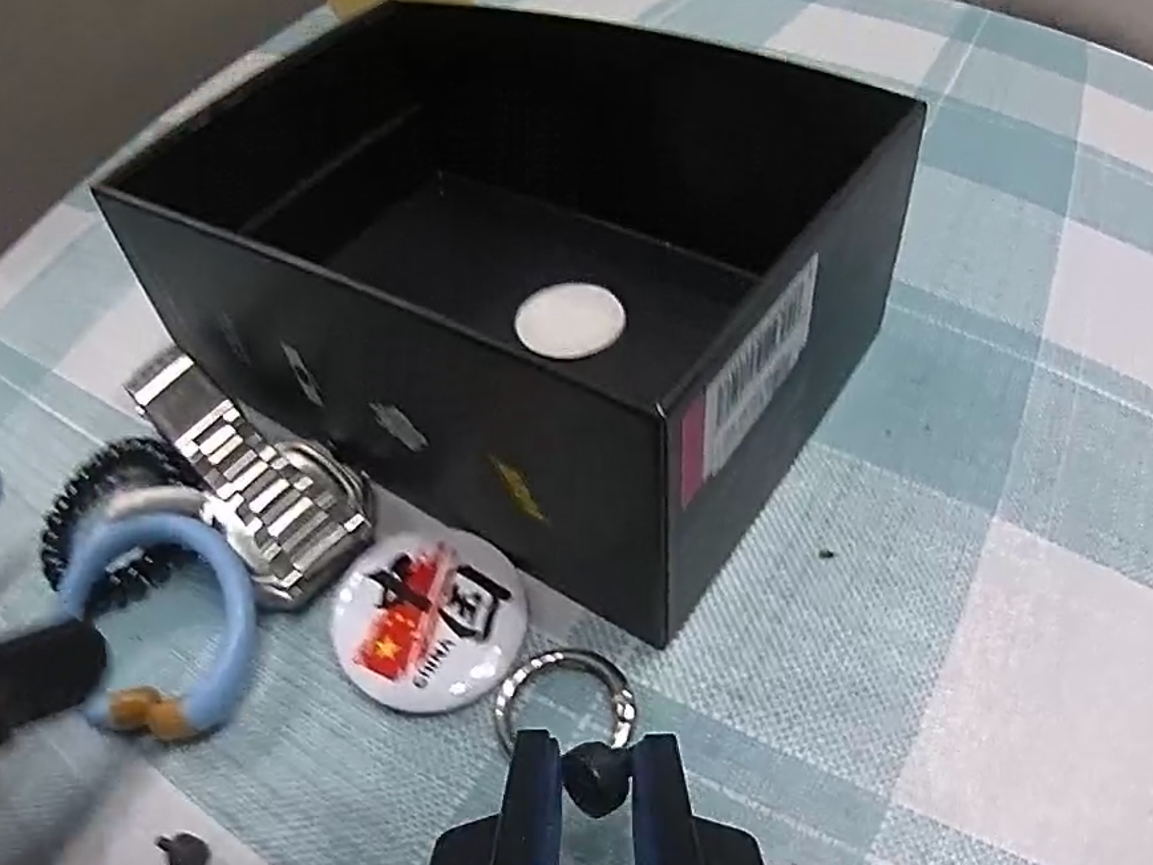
So how far is the round badge @ (429, 618) from the black box @ (342, 234)?
(A) 14.9cm
(B) 3.5cm
(C) 7.2cm
(A)
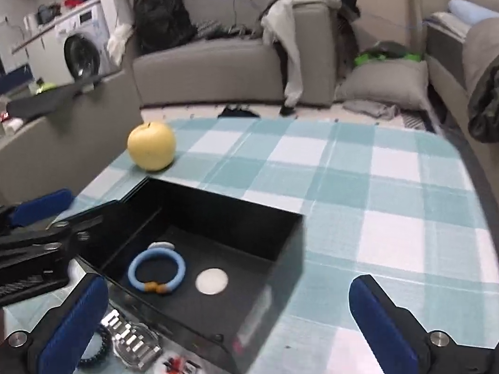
So how far is the black box @ (256, 243) from the yellow apple @ (152, 143)?
(A) 12.6cm
(B) 22.7cm
(C) 41.0cm
(B)
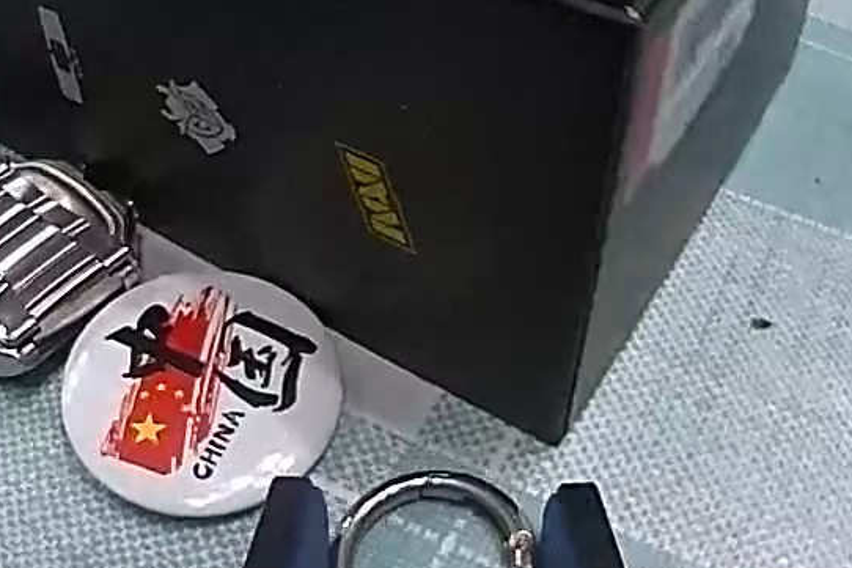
So how far is the silver metal watch @ (3, 252) from the round badge @ (205, 379)?
(A) 8.3cm
(B) 4.0cm
(B)
